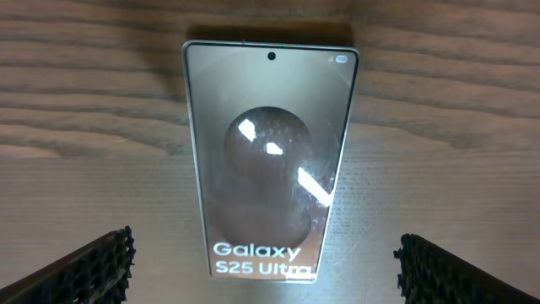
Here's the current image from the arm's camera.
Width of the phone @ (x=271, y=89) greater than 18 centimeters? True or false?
false
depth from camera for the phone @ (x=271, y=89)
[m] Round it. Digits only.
0.13
